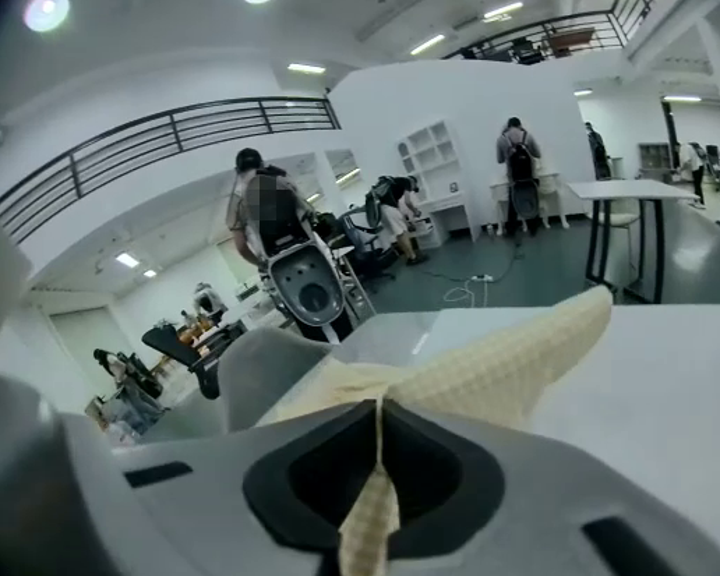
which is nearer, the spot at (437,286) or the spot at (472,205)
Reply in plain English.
Going with the spot at (437,286).
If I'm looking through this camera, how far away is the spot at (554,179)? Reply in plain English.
It's 195 centimeters away.
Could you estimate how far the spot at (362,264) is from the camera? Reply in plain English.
I'd say 280 centimeters.
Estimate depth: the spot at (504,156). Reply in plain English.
205 centimeters or so.
